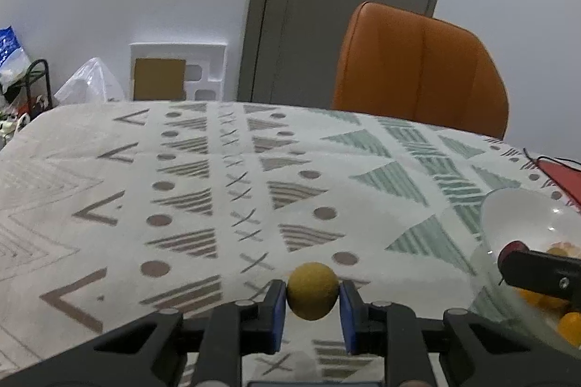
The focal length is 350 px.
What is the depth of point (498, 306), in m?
0.22
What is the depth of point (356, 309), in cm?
10.9
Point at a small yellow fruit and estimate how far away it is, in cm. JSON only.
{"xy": [314, 283], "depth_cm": 14.4}
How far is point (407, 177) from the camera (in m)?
0.34
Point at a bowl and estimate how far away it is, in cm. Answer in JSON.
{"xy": [524, 215], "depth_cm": 29.4}
